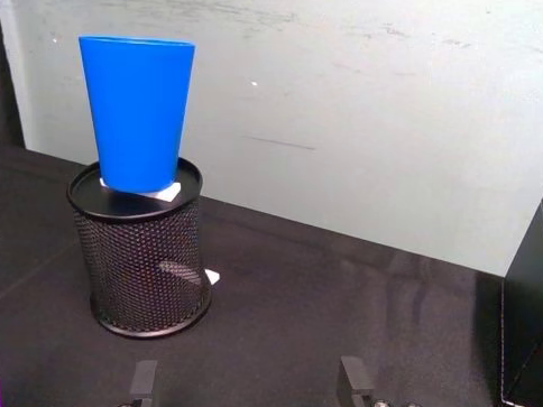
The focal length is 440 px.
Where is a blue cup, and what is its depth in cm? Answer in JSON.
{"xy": [138, 76], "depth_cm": 20.8}
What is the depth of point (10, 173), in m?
0.51
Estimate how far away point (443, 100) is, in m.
0.59
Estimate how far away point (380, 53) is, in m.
0.59
